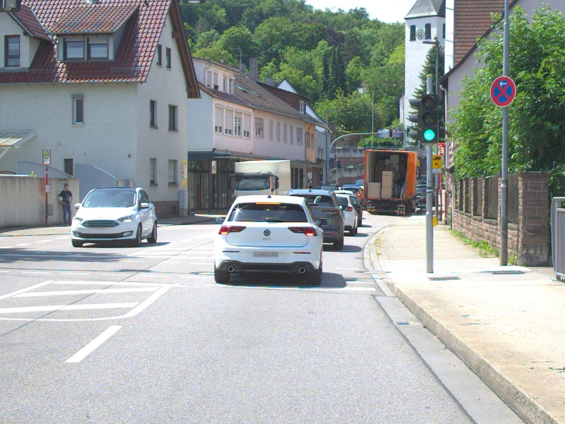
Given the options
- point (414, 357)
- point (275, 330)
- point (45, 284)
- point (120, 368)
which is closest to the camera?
point (120, 368)

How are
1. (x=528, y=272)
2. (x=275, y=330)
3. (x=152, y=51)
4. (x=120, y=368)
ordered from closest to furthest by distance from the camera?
(x=120, y=368) < (x=275, y=330) < (x=528, y=272) < (x=152, y=51)

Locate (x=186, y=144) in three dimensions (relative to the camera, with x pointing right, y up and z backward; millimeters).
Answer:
(-5146, 3628, -68495)

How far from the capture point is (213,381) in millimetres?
10295

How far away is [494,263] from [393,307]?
8.74 m

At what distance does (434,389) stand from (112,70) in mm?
53725

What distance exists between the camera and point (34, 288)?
1910 cm

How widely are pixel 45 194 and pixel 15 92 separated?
14690mm

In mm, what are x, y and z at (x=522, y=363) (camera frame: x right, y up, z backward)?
(2002, -1255, -10545)

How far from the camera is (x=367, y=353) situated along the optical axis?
482 inches

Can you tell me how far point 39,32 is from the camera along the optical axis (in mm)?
62884

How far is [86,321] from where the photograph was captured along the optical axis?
14.4 metres

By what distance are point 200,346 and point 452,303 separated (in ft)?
16.1

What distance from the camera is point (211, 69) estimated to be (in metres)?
77.5

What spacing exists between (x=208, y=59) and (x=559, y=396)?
69.9 meters

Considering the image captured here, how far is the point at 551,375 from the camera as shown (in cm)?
989

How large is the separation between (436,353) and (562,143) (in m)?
14.1

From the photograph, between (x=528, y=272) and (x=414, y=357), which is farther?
(x=528, y=272)

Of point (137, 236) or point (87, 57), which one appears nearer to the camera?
point (137, 236)

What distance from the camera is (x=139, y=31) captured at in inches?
2533

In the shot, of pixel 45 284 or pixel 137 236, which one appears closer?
pixel 45 284

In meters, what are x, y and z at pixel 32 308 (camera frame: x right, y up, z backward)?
(-3.09, -1.18, -15.73)

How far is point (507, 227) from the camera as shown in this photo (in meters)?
28.4
